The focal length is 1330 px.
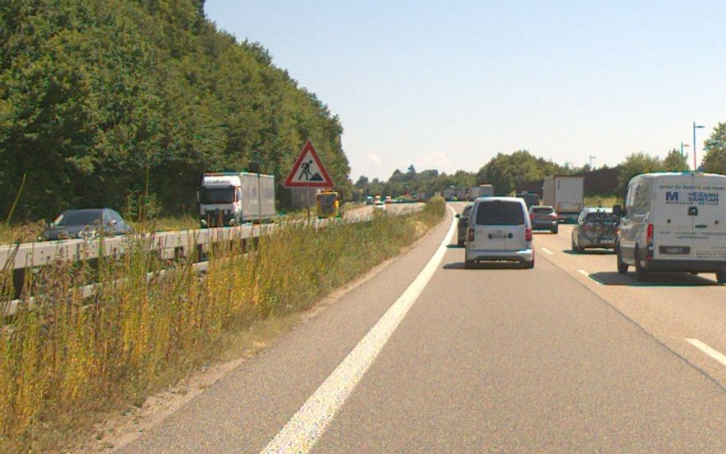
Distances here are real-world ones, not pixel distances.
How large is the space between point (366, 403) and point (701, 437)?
279 cm

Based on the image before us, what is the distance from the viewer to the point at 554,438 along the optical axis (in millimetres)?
8908

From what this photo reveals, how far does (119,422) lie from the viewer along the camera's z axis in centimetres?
993

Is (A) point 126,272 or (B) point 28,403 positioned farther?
(A) point 126,272

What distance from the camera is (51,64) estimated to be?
76815 mm

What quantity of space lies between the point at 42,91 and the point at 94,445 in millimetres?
69243

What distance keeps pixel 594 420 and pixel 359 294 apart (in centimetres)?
1446

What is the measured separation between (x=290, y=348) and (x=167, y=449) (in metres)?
6.09

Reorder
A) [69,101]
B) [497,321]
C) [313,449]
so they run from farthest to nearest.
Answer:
[69,101] > [497,321] > [313,449]

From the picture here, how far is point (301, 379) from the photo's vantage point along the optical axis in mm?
12155

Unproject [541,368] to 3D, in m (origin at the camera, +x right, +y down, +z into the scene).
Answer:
(1.73, 1.32, 12.86)

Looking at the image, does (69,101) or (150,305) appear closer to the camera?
(150,305)

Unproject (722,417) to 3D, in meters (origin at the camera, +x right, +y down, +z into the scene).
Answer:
(2.71, 1.37, 9.81)

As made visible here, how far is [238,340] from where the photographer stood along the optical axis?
49.9 ft

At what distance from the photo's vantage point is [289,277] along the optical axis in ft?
68.1

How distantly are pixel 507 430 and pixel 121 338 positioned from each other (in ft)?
14.2

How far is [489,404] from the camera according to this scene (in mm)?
10536

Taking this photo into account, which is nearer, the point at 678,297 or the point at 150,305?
the point at 150,305

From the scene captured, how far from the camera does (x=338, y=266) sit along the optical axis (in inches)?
1059

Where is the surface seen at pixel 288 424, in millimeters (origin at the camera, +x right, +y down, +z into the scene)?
(-526, 1353, 9678)

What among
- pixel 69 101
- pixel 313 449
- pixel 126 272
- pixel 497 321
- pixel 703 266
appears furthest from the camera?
pixel 69 101

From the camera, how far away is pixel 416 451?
8537mm

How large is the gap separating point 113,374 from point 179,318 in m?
2.90
